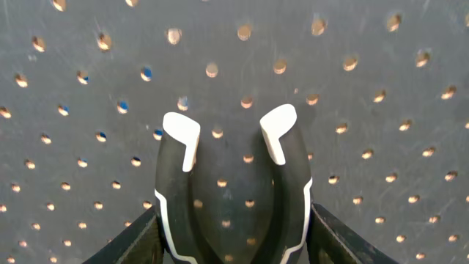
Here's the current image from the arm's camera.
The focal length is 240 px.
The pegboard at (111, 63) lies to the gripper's left.
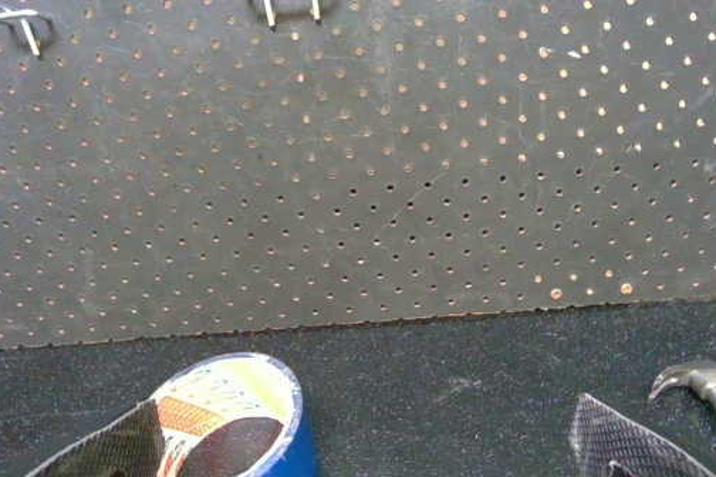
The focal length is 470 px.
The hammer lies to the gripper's right.
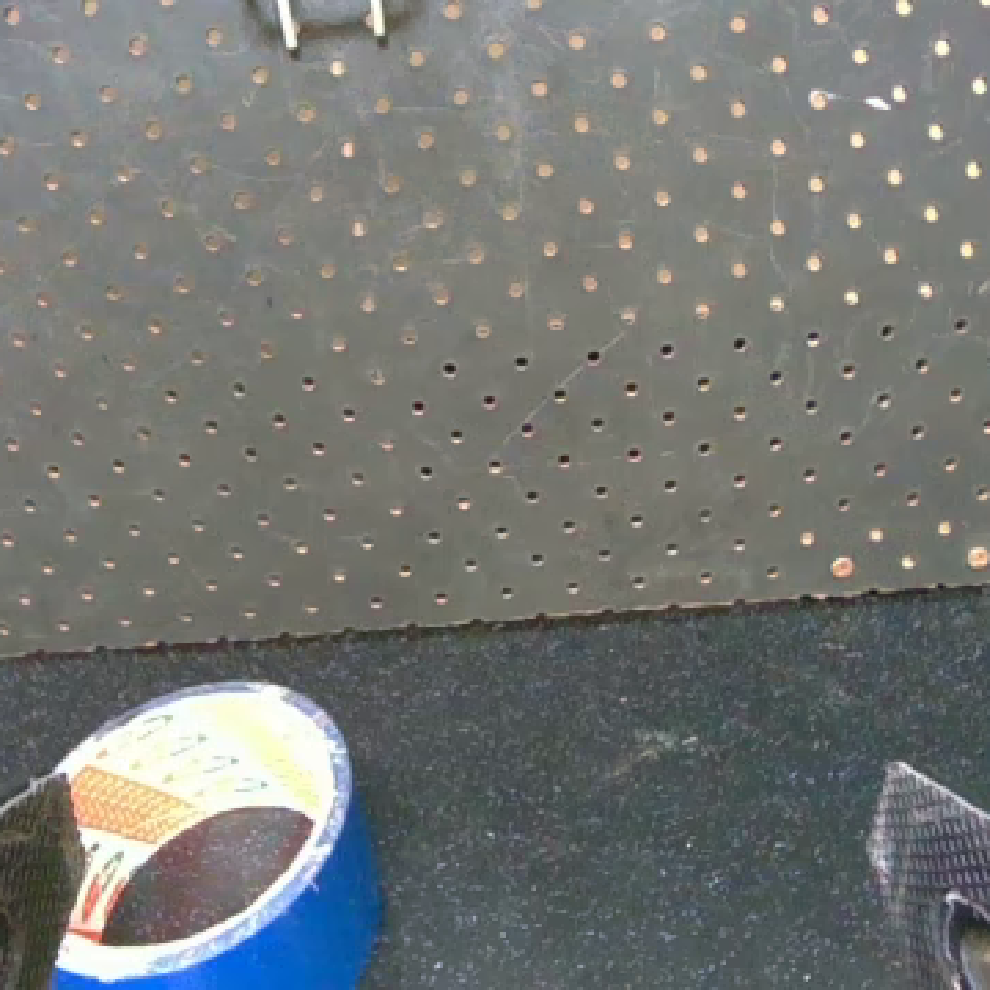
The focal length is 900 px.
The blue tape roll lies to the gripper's left.
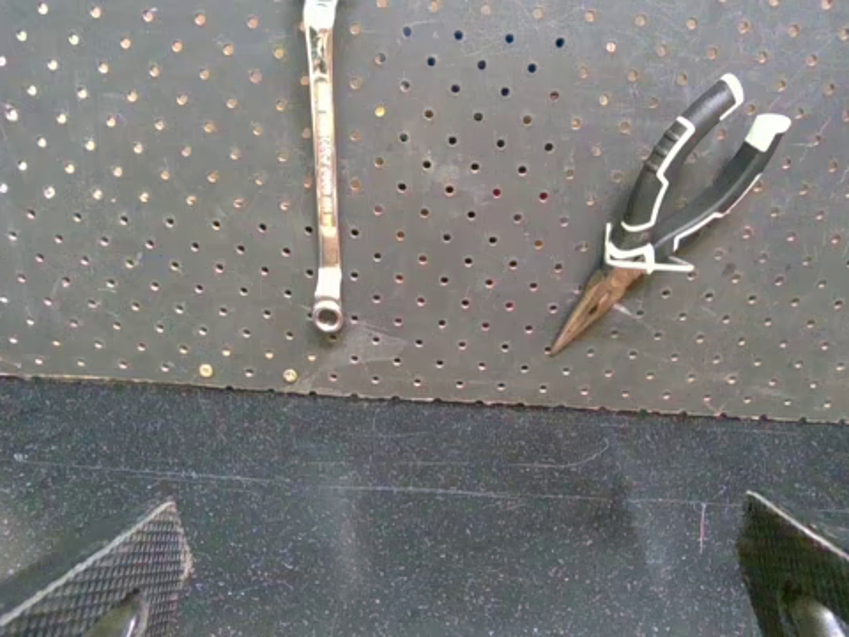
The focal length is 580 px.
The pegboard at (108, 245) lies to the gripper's left.
